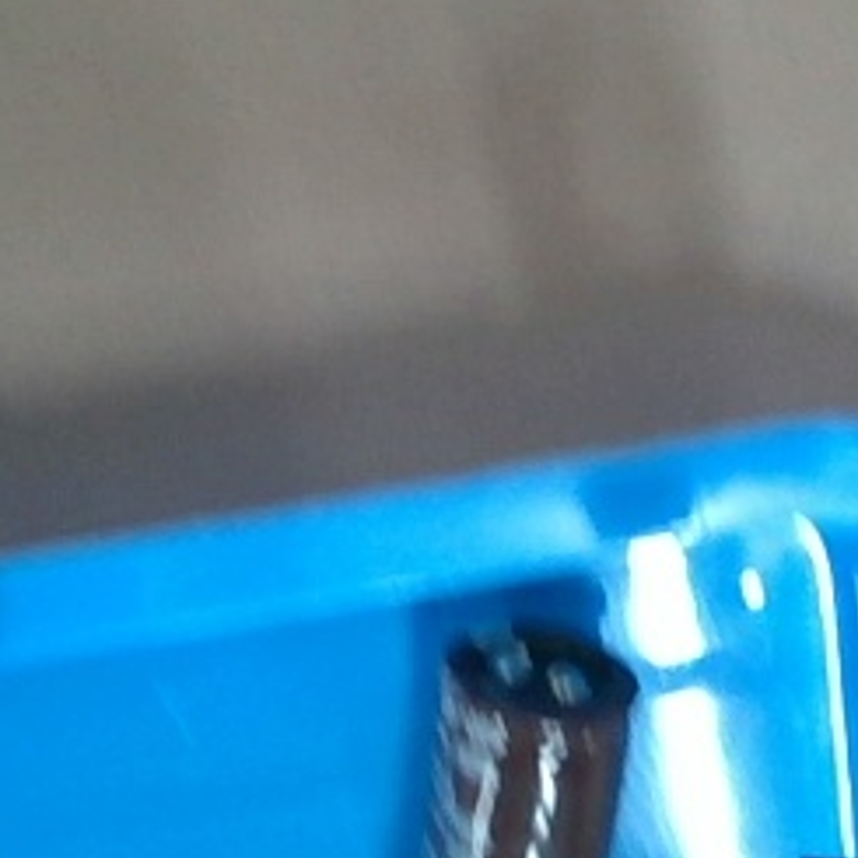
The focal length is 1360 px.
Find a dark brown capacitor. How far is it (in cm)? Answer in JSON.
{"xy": [534, 702], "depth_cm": 19.4}
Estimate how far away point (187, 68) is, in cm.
18.9
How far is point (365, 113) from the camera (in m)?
0.19
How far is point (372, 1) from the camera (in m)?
0.19
